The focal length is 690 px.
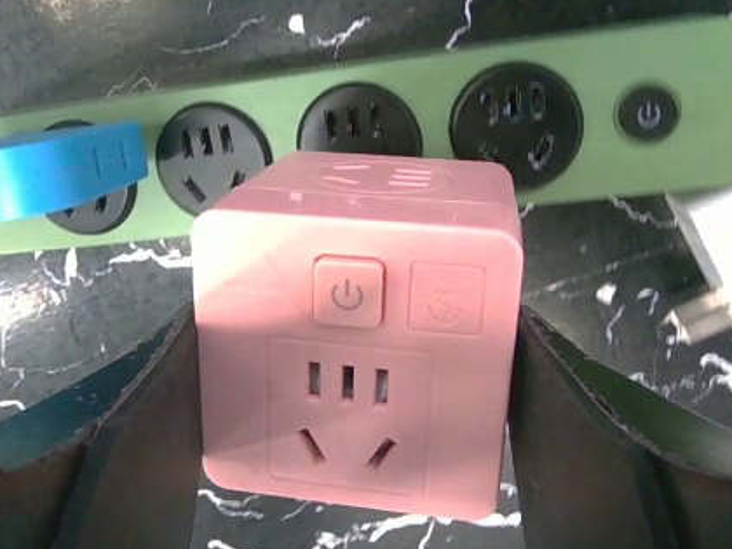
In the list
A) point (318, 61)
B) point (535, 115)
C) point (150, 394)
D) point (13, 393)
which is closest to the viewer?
point (150, 394)

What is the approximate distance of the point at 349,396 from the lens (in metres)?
0.129

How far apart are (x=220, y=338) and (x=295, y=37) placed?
0.412 feet

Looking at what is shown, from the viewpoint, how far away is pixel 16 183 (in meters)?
0.151

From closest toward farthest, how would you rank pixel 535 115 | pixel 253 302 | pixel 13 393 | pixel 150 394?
pixel 150 394
pixel 253 302
pixel 535 115
pixel 13 393

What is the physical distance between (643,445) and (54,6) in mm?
229

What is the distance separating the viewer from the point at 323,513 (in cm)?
28.3

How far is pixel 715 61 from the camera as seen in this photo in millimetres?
174

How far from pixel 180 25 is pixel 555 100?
0.124 meters

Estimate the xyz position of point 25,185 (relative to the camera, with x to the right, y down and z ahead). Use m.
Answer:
(-0.077, -0.020, 0.152)

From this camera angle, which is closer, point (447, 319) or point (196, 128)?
point (447, 319)

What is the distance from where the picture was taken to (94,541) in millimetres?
81

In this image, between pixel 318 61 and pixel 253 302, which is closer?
pixel 253 302

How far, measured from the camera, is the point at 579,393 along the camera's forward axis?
96mm

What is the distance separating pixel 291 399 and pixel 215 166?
98 millimetres

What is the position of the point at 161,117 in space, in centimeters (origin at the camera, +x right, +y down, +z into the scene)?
(-6.2, -4.7, 20.3)

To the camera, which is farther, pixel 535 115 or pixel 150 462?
pixel 535 115

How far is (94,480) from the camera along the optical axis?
0.080m

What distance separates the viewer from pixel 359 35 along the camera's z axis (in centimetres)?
21.3

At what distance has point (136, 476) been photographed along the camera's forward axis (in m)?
0.095

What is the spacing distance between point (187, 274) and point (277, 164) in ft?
0.364

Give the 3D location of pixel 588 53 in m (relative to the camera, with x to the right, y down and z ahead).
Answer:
(0.060, -0.059, 0.179)

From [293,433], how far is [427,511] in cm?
3.0
